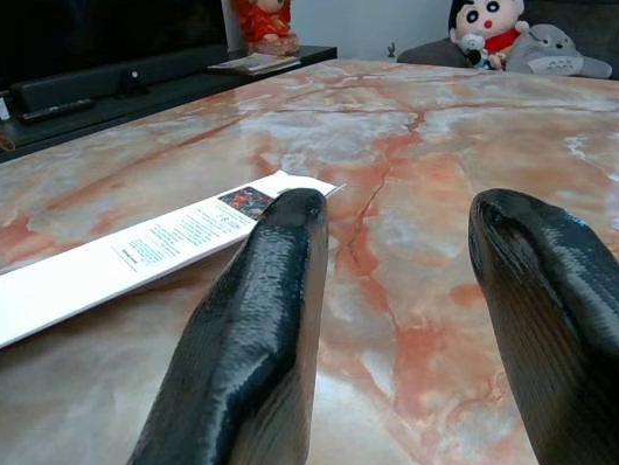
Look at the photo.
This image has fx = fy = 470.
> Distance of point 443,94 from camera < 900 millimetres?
Yes
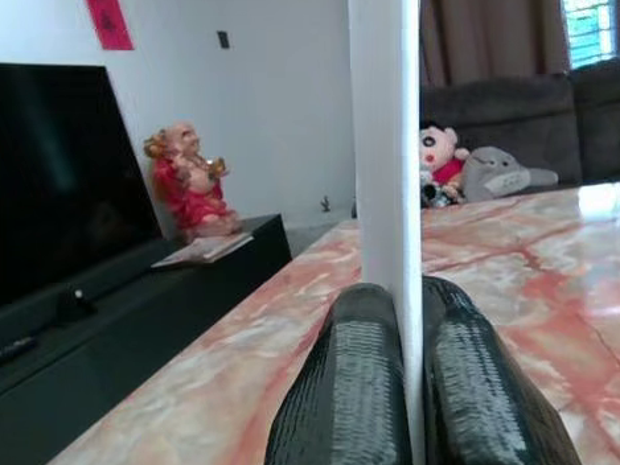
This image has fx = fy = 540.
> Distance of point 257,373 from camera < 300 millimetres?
No
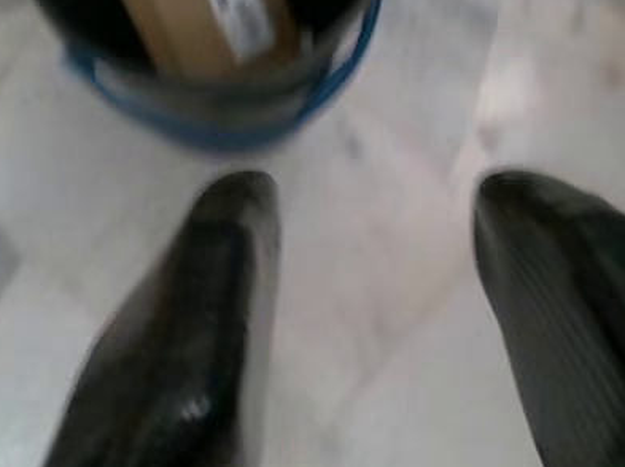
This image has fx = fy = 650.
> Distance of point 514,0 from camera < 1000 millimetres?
Yes
